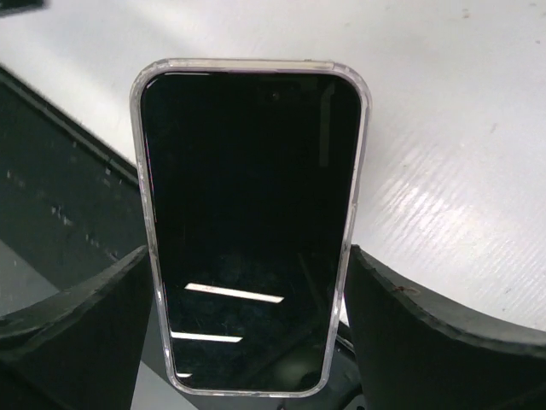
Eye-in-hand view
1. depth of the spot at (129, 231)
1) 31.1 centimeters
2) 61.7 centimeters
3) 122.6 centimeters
1
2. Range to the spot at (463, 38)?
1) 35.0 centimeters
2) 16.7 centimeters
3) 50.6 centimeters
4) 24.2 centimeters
4
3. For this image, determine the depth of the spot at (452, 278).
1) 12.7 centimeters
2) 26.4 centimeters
2
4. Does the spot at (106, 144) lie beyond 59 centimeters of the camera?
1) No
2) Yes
1
